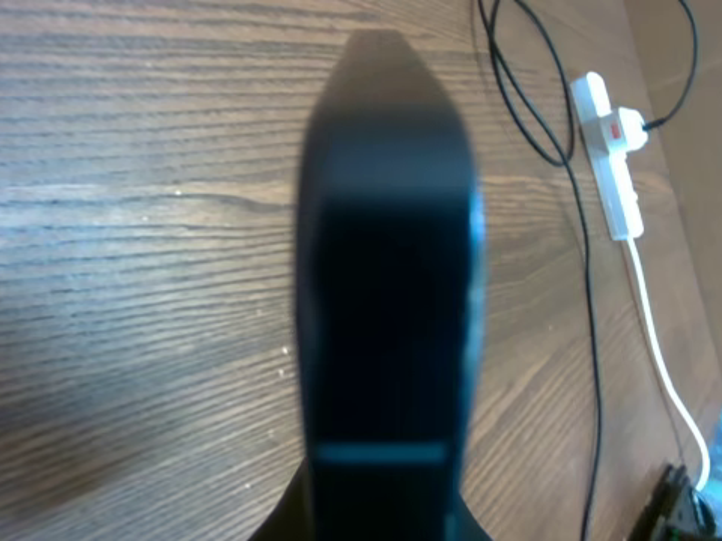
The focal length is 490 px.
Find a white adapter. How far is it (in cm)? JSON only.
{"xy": [612, 128], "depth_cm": 56.5}
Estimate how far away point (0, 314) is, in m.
0.161
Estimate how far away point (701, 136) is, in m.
0.833
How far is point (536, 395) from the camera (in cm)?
39.7
